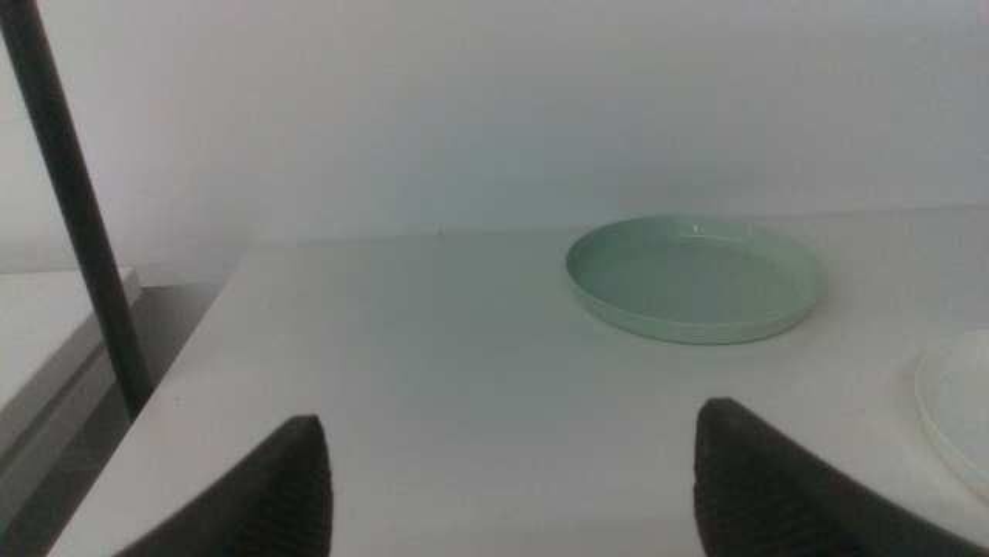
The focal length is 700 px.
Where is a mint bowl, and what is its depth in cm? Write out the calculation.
Location: (697, 279)
Edges: (566, 270), (825, 291)
Apparent size = sqrt((825 - 566)**2 + (291 - 270)**2) = 260 px
Physical size ~ 18.6 cm
Depth = focal length * physical size / apparent size = 700 * 18.6 / 260 = 50.1 cm
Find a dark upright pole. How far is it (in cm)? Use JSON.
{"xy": [78, 217], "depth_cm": 37.7}
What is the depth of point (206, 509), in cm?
8.6
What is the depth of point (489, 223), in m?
0.658
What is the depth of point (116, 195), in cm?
63.3
